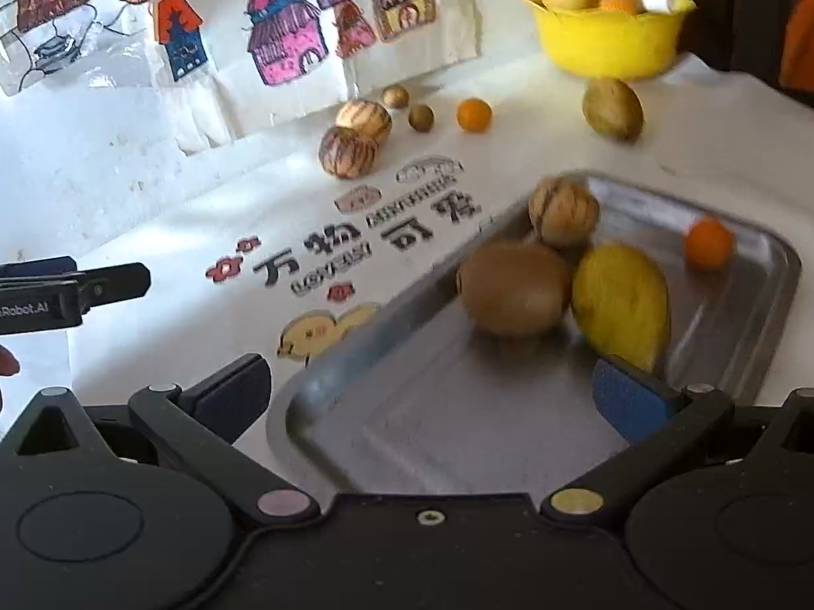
### From the camera's own point of view, is the orange @ (710, 240) toward its left or right?
right

### If the orange @ (710, 240) were pushed toward the right edge of the photo, would it get horizontally farther from the brown fruit @ (512, 286)?
yes

